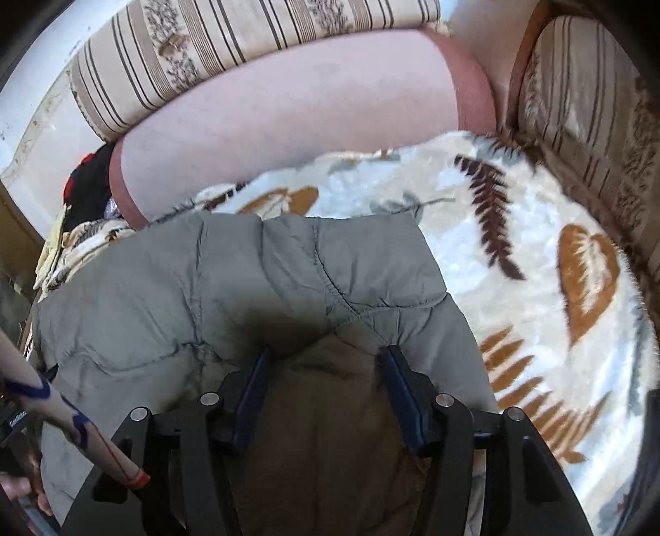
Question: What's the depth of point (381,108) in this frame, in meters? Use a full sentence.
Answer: The camera is separated from point (381,108) by 0.310 m.

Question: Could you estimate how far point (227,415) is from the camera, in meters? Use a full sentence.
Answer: The distance between the lens and point (227,415) is 0.062 m.

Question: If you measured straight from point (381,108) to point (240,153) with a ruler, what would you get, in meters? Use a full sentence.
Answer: The real-world distance between point (381,108) and point (240,153) is approximately 0.232 m.

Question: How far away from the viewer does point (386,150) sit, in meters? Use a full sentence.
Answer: In this image, the depth of point (386,150) is roughly 0.357 m.

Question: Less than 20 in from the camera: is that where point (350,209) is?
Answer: Yes

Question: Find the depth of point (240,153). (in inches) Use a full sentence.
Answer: Point (240,153) lies at roughly 13.9 in from the camera.

